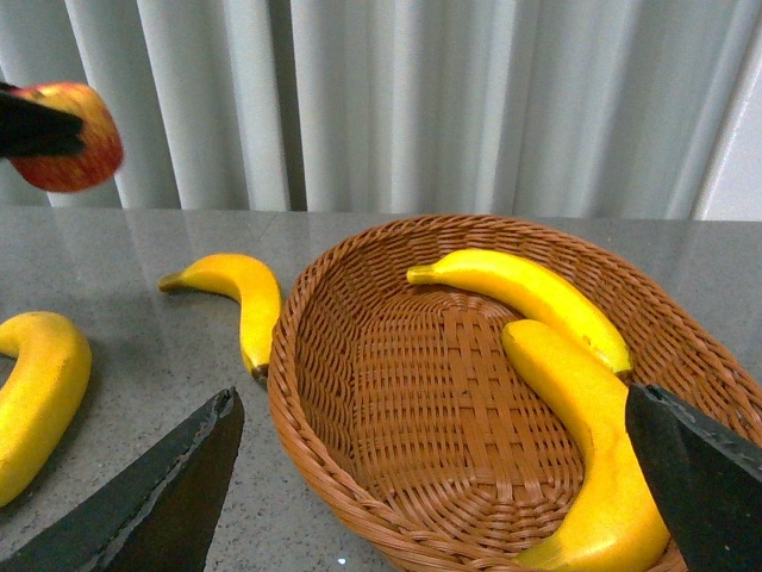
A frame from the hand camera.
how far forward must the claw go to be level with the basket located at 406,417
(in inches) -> 5.6 in
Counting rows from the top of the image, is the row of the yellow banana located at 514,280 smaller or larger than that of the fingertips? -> smaller
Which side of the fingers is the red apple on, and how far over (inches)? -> 7.6 in left
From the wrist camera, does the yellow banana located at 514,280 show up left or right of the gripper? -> right
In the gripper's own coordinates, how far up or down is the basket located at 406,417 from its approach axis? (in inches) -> 5.8 in down
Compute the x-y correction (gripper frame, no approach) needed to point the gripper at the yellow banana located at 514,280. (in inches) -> 3.9 in right / 4.5 in down
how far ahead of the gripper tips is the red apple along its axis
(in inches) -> 7.6 in
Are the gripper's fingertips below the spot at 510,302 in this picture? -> yes
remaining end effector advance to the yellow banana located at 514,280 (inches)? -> 10.3 in
